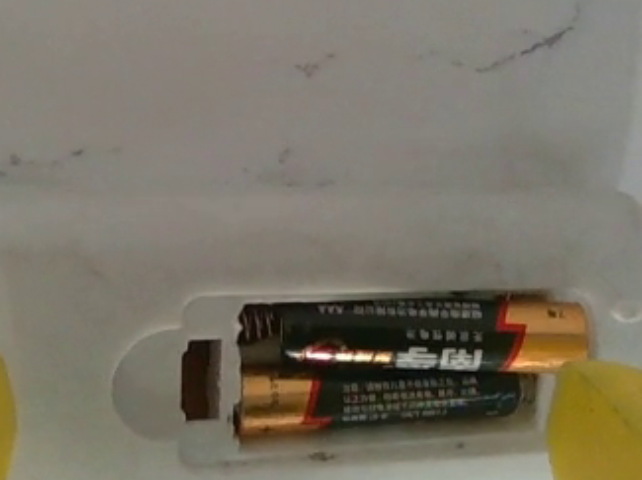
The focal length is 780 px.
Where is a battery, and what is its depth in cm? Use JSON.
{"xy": [281, 401], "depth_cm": 10.8}
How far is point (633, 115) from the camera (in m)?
0.137
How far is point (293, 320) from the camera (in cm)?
10.7
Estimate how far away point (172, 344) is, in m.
0.103
